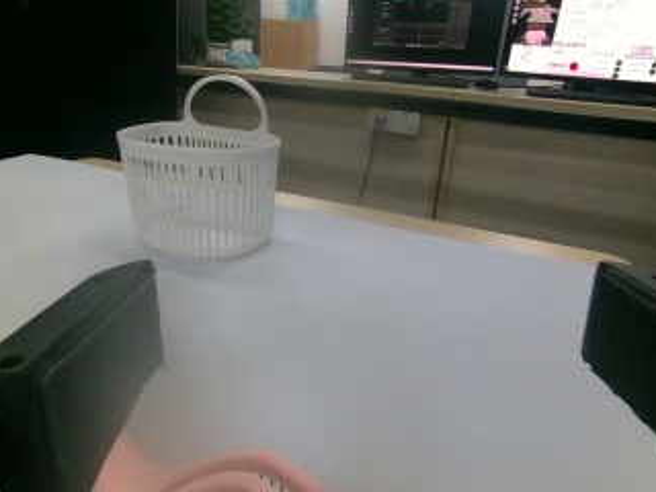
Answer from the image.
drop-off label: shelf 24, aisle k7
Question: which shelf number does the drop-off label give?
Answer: the label says shelf 24.

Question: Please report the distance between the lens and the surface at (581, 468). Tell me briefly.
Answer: 0.20 m from the camera.

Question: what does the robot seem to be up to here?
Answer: probably reaching for or moving a basket

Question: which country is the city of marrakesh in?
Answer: morocco

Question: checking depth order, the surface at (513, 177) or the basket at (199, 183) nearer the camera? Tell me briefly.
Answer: The basket at (199, 183), it seems.

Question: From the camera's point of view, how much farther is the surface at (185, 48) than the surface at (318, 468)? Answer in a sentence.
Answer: The surface at (185, 48) is farther by 1.88 m.

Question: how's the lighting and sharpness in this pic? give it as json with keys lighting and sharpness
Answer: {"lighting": "dim", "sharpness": "a bit soft"}

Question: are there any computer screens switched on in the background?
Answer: yes, there are

